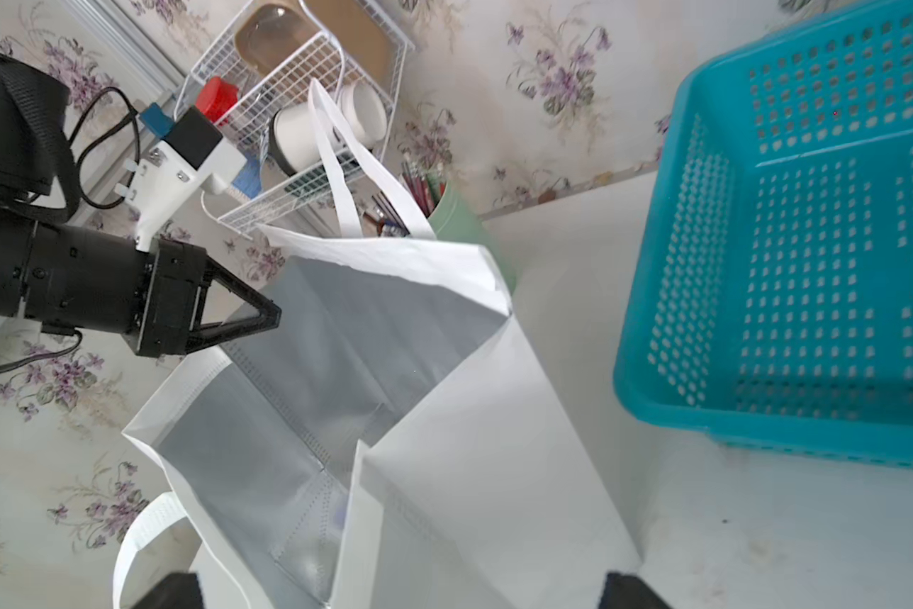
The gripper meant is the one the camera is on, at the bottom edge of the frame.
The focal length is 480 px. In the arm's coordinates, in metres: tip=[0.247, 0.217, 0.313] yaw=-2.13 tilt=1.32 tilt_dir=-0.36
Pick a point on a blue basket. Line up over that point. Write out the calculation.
Blue basket: at (848, 308)
Going straight down, the gripper lands: below the picture
Offset right in the picture ≈ 0.181 m
Offset up in the picture ≈ 0.233 m
Picture right, in the arm's axes = (cos(yaw), sin(yaw)) = (cos(-2.13), sin(-2.13)) = (-0.531, -0.848)
Picture up, in the arm's axes = (-sin(yaw), cos(yaw)) = (0.848, -0.531)
Move = offset right * picture right + offset up * picture up = 0.181 * (-0.531, -0.848) + 0.233 * (0.848, -0.531) = (0.101, -0.277) m
Goal = tip + move = (0.247, 0.217) + (0.101, -0.277) = (0.348, -0.060) m
Distance to move = sqrt(0.101^2 + (-0.277)^2) = 0.295 m
Lined up to begin with (within 0.02 m)? 0.295 >= 0.02, so no
